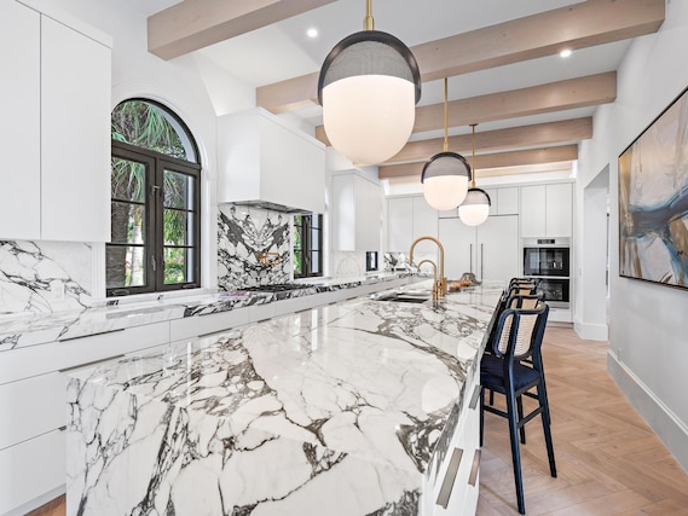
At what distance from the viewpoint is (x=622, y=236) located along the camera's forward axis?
10.5ft

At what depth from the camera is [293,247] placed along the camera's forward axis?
459 cm

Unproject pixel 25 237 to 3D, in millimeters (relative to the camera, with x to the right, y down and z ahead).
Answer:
(-1637, -105, 1914)

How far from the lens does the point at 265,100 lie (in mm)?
3877

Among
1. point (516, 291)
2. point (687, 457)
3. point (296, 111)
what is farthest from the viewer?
point (296, 111)

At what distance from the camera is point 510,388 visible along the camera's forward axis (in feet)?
5.90

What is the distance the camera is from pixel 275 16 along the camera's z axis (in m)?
2.31

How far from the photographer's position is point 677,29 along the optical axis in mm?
2254

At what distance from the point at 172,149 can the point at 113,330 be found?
5.89ft

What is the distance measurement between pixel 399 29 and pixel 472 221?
2.44m

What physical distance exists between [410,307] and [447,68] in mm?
2031

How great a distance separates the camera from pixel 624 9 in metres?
2.46

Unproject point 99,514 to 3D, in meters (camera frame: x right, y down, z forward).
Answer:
(-0.59, 0.62, 0.90)

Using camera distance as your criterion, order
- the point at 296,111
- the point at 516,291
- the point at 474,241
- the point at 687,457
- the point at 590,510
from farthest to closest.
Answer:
the point at 474,241 > the point at 296,111 > the point at 516,291 > the point at 687,457 > the point at 590,510

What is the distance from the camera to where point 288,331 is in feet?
4.80

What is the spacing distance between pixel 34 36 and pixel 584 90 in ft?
14.4

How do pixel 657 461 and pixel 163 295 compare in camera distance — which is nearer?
pixel 657 461

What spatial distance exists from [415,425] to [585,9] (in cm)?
317

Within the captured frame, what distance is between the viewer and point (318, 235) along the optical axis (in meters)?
5.37

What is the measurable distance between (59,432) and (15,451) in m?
0.17

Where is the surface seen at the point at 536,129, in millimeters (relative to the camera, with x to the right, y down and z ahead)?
(2596, -1729, 5007)

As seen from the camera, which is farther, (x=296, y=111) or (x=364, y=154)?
(x=296, y=111)

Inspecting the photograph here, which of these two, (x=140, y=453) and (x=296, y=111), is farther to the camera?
(x=296, y=111)
